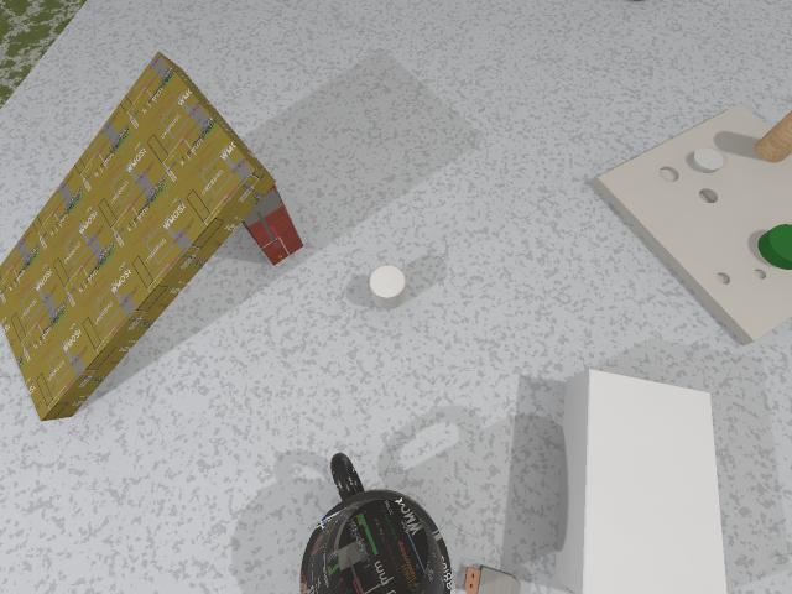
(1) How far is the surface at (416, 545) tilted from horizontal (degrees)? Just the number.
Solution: 0
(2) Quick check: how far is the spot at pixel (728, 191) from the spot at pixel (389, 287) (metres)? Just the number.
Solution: 0.34
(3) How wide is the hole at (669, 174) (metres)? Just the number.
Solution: 0.02
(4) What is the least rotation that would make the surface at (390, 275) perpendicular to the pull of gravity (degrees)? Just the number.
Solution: 0
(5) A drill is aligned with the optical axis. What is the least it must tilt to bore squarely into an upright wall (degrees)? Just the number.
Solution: 67
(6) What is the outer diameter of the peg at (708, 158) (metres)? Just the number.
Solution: 0.03
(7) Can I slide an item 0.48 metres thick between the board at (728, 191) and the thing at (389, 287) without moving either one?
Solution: no
